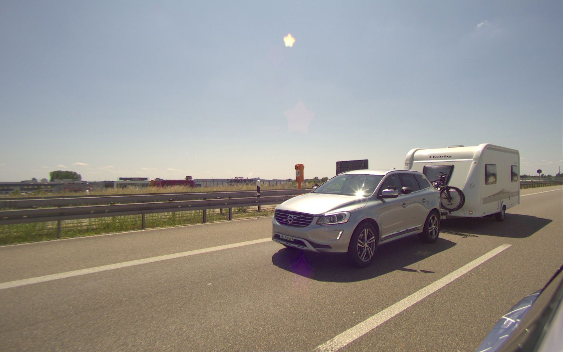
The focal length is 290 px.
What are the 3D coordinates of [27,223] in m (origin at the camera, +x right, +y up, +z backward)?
(-6.26, -1.22, -7.29)

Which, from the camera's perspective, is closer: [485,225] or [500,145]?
[485,225]

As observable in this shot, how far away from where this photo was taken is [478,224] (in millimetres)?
8852

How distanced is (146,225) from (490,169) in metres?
10.7

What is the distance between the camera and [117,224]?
28.3 feet

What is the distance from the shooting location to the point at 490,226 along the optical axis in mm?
8566

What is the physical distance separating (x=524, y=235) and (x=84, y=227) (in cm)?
1181

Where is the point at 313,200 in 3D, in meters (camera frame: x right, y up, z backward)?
(0.68, -0.51, -5.58)

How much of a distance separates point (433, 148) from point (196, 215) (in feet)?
28.2

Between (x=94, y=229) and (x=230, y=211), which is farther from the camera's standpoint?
(x=230, y=211)

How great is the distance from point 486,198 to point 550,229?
5.52ft

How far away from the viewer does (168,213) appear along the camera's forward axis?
10029 mm

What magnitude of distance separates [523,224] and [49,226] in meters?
13.6

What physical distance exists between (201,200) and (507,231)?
8837 mm

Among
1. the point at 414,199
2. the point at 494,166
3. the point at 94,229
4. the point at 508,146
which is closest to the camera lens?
the point at 414,199

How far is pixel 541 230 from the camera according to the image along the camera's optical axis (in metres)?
8.02

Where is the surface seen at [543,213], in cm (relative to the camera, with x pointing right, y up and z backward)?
(1049, -156, -1149)

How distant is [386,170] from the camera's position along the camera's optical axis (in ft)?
20.8

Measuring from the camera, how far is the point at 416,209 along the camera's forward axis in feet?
19.8

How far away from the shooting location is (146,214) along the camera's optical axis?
944 cm

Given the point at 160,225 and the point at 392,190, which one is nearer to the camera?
the point at 392,190

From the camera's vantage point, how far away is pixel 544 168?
55.2m

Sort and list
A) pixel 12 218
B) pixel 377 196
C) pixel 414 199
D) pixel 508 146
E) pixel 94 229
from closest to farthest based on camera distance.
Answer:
pixel 377 196, pixel 414 199, pixel 12 218, pixel 94 229, pixel 508 146
